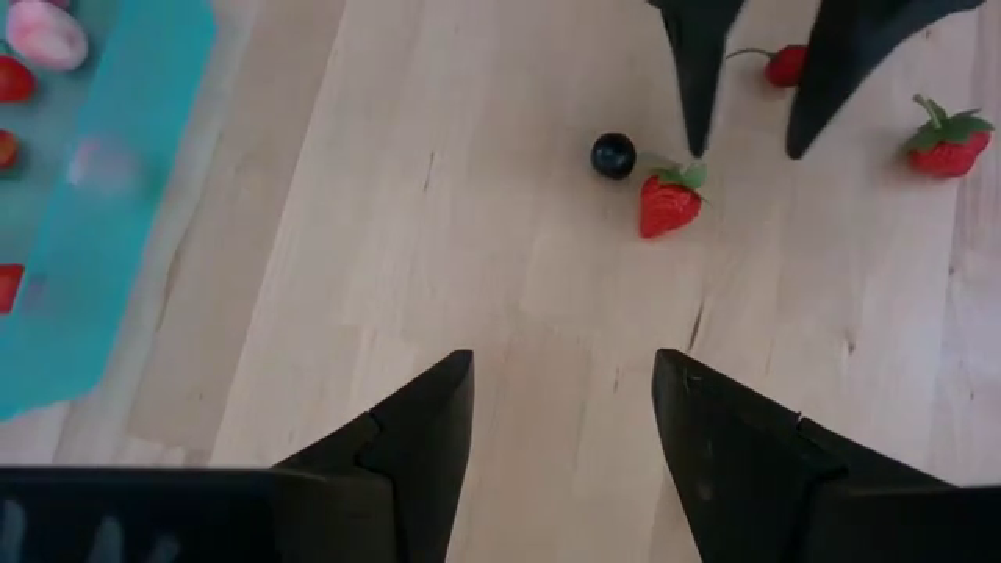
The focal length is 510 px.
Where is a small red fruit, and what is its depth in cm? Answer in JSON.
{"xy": [947, 146], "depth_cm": 27.5}
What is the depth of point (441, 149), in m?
0.289
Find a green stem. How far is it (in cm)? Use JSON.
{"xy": [918, 99], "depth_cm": 28.4}
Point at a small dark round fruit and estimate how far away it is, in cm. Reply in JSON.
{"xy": [613, 154], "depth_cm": 27.4}
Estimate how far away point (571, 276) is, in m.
0.283
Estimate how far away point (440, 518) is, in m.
0.078
